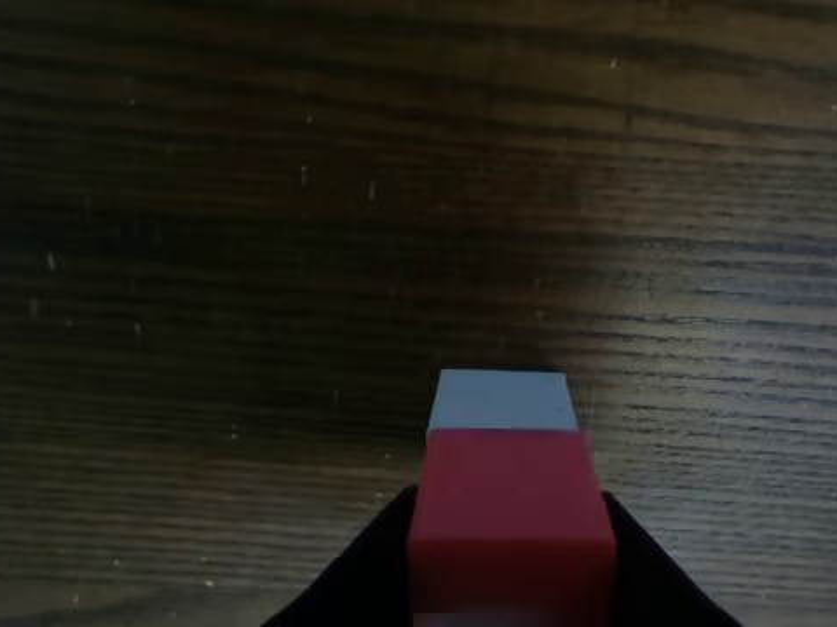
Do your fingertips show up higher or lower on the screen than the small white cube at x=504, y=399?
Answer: Lower
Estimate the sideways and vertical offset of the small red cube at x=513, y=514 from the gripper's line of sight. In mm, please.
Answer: Right by 3 mm, up by 19 mm
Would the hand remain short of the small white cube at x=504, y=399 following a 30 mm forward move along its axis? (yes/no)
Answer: No
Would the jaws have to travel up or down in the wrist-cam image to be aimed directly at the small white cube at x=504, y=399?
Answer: Up
